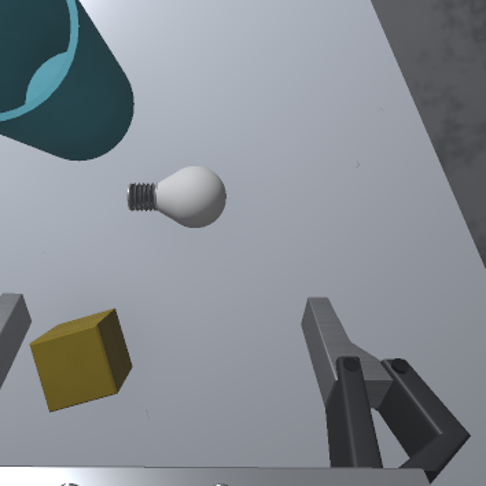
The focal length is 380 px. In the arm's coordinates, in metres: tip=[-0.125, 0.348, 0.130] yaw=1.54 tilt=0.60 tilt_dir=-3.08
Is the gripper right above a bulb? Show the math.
Bulb: at (183, 197)
Where the gripper would land if lowered straight down: (186, 273)
Error right in the image ≈ 0.001 m
Error up in the image ≈ 0.047 m
Image right, in the arm's axes = (cos(yaw), sin(yaw)) = (cos(1.54), sin(1.54)) = (0.031, 1.000)
Image up, in the arm's axes = (-sin(yaw), cos(yaw)) = (-1.000, 0.031)
Move = error right * image right + error up * image up = 0.001 * (0.031, 1.000) + 0.047 * (-1.000, 0.031) = (-0.047, 0.002) m
New position = tip + move = (-0.125, 0.348) + (-0.047, 0.002) = (-0.172, 0.350) m
Length of the move = sqrt((-0.047)^2 + 0.002^2) = 0.047 m
Lined up (within 0.02 m)? 0.047 >= 0.02, so no
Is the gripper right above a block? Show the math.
Block: at (81, 360)
Where the gripper would land if lowered straight down: (186, 273)
Error right in the image ≈ -0.053 m
Error up in the image ≈ -0.043 m
Image right, in the arm's axes = (cos(yaw), sin(yaw)) = (cos(1.54), sin(1.54)) = (0.031, 1.000)
Image up, in the arm's axes = (-sin(yaw), cos(yaw)) = (-1.000, 0.031)
Move = error right * image right + error up * image up = -0.053 * (0.031, 1.000) + (-0.043) * (-1.000, 0.031) = (0.041, -0.054) m
New position = tip + move = (-0.125, 0.348) + (0.041, -0.054) = (-0.084, 0.294) m
Length of the move = sqrt(0.041^2 + (-0.054)^2) = 0.068 m
Lined up (within 0.02 m)? 0.068 >= 0.02, so no
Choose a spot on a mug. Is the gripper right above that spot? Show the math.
Mug: at (13, 54)
Where the gripper would land if lowered straight down: (186, 273)
Error right in the image ≈ -0.098 m
Error up in the image ≈ 0.125 m
Image right, in the arm's axes = (cos(yaw), sin(yaw)) = (cos(1.54), sin(1.54)) = (0.031, 1.000)
Image up, in the arm's axes = (-sin(yaw), cos(yaw)) = (-1.000, 0.031)
Move = error right * image right + error up * image up = -0.098 * (0.031, 1.000) + 0.125 * (-1.000, 0.031) = (-0.128, -0.094) m
New position = tip + move = (-0.125, 0.348) + (-0.128, -0.094) = (-0.253, 0.254) m
Length of the move = sqrt((-0.128)^2 + (-0.094)^2) = 0.159 m
Lined up (within 0.02 m)? 0.159 >= 0.02, so no
